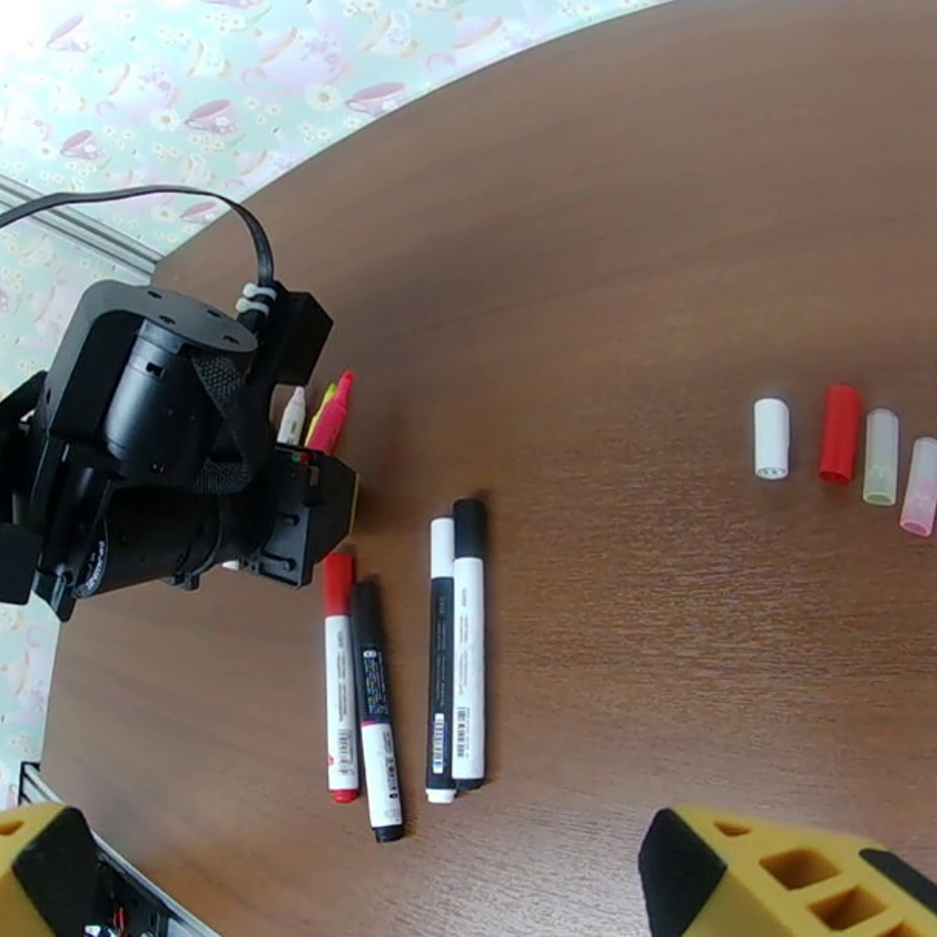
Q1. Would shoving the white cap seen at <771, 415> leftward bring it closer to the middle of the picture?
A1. yes

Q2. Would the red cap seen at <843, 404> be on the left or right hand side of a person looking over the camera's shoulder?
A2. right

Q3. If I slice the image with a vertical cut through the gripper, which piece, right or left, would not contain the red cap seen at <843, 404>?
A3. left

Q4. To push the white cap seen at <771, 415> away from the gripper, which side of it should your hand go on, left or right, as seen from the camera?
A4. left

